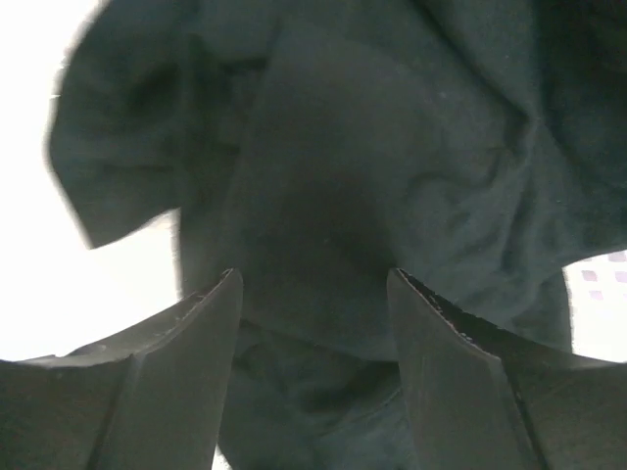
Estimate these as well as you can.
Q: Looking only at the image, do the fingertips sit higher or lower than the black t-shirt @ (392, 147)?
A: lower
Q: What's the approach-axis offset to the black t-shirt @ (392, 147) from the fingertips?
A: approximately 2.4 cm
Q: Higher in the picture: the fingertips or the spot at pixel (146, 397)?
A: the fingertips
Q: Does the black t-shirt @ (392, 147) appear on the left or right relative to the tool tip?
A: right
